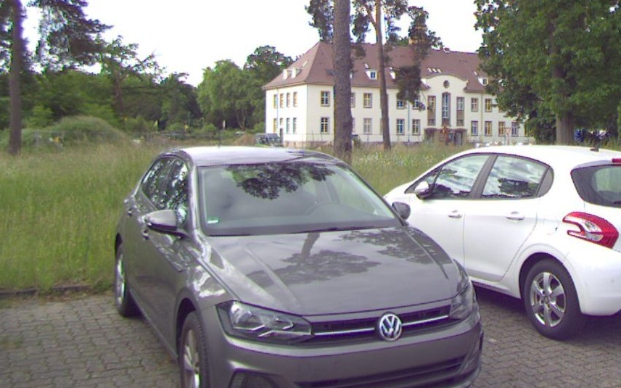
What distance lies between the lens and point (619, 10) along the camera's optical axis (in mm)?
37112

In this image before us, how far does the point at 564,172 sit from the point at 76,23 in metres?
43.3

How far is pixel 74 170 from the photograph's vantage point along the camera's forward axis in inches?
482

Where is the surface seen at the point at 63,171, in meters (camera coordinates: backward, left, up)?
(-13.24, 4.27, 0.42)

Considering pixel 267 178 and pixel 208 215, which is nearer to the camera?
pixel 208 215

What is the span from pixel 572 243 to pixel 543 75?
122 ft

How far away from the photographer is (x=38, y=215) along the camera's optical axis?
31.3 feet

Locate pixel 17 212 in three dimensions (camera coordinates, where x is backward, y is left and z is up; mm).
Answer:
(-9499, 3603, -194)

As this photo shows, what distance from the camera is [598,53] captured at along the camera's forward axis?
41349 millimetres

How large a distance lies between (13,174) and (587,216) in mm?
10778

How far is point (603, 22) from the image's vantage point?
35.8 meters

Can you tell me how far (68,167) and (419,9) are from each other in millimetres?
43502

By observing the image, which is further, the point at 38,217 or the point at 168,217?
the point at 38,217

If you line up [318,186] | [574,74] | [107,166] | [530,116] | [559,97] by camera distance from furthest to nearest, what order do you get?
1. [530,116]
2. [574,74]
3. [559,97]
4. [107,166]
5. [318,186]

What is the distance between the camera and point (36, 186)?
39.9ft

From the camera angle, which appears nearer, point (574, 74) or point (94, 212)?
point (94, 212)

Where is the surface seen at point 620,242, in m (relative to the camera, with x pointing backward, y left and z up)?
(-5.30, -2.38, -0.37)

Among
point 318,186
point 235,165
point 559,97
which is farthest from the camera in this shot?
point 559,97

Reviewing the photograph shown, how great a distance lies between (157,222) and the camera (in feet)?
15.3

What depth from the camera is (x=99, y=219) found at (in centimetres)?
874

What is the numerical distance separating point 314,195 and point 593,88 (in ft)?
119

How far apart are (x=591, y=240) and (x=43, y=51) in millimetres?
45616

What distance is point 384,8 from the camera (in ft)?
176
